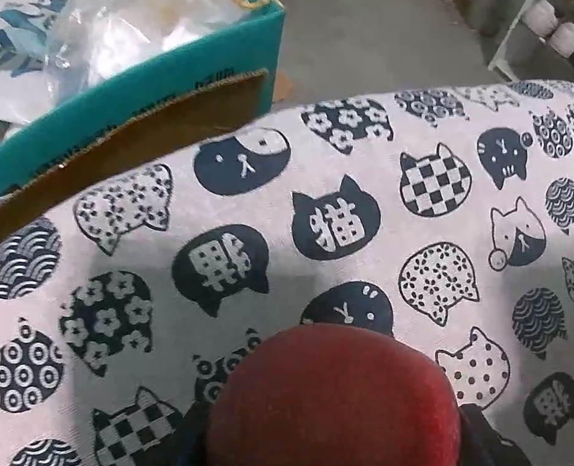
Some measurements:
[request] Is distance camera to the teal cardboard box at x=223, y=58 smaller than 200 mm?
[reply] no
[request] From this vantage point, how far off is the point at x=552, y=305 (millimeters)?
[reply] 166 mm
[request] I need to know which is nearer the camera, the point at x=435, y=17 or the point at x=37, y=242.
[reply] the point at x=37, y=242
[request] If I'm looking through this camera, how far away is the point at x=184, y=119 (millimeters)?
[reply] 309 mm
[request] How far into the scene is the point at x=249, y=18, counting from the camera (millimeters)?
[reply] 279 mm
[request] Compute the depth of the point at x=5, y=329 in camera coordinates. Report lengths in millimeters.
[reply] 124 mm
